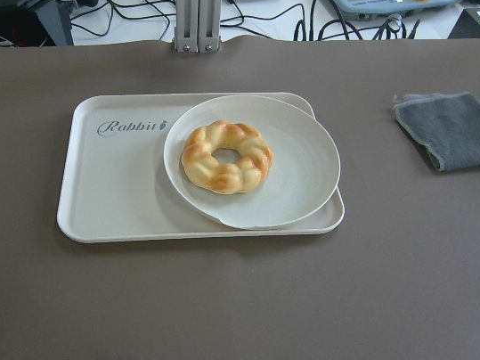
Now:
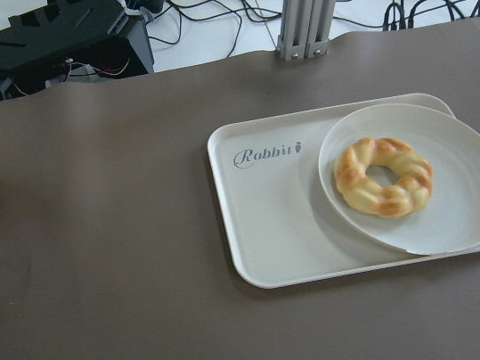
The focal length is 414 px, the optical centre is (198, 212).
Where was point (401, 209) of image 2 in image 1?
[229, 185]
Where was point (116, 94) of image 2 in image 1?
[8, 58]
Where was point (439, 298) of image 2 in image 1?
[248, 272]
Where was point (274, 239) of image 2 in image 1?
[109, 200]
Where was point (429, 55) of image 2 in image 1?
[314, 65]
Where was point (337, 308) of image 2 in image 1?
[147, 269]
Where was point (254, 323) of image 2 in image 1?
[60, 273]
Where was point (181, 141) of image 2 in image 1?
[53, 106]
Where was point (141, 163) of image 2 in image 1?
[7, 120]
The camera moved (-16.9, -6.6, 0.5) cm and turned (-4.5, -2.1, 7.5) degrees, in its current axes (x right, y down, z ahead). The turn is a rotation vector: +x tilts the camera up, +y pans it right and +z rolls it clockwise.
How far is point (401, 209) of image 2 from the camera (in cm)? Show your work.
Match in image 1: (229, 185)
Lens distortion: small
Corrected for the turn = (229, 185) rotated by (4.5, 2.1, -7.5) degrees = (239, 147)
Disparity in x = 239 - 401 = -162 px
Pixels from centre = 239 - 198 = 41 px
Depth = (focal length · move right - pixels from centre · move ahead) / disparity = (414 · (-16.9) - 41 · 0.5) / (-162) = (-6996.6 - 20.5) / (-162) = -7017.1 / (-162) = 43.3 cm
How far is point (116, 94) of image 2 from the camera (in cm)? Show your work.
Match in image 1: (8, 58)
Lens distortion: small
Corrected for the turn = (8, 58) rotated by (4.5, 2.1, -7.5) degrees = (0, 49)
Disparity in x = 0 - 116 = -116 px
Pixels from centre = 0 - 198 = -198 px
Depth = (focal length · move right - pixels from centre · move ahead) / disparity = (414 · (-16.9) - (-198) · 0.5) / (-116) = (-6996.6 - (-99)) / (-116) = -6897.6 / (-116) = 59.5 cm
